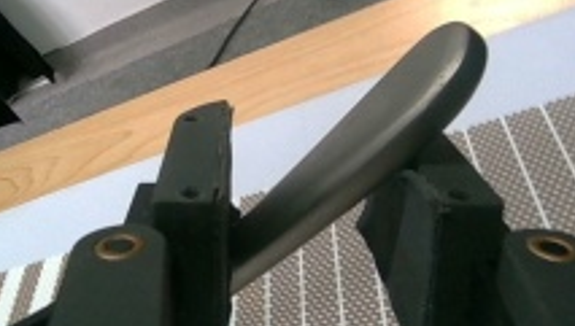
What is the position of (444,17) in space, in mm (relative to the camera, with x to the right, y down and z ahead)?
(75, -71, 284)

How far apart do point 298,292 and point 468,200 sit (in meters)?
0.13

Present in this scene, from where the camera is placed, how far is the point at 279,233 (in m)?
0.09

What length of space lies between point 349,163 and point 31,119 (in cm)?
192.3

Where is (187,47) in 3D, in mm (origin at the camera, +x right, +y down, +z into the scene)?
(-288, -334, 1653)

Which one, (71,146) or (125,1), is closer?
(71,146)

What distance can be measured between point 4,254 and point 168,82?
1.33m

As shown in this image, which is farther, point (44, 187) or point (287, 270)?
point (44, 187)

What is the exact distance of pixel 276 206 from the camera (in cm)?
8.9

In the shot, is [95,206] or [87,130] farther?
[87,130]

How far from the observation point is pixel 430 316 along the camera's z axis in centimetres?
8.1

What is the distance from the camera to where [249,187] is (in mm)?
240

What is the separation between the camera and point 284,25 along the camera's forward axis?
1.48m

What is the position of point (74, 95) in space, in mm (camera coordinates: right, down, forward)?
(-665, -210, 1779)

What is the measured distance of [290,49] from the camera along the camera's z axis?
0.32m

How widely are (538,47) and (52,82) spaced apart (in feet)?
6.32

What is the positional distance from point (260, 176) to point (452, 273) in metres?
0.17

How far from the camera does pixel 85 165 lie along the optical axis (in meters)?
0.34

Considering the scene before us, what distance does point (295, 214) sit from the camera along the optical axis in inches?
3.45

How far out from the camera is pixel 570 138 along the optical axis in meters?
0.19

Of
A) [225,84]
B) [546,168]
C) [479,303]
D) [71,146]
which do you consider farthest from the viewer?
[71,146]

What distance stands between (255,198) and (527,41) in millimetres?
120

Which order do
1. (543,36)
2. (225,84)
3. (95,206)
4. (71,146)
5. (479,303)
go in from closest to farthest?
(479,303) < (543,36) < (95,206) < (225,84) < (71,146)
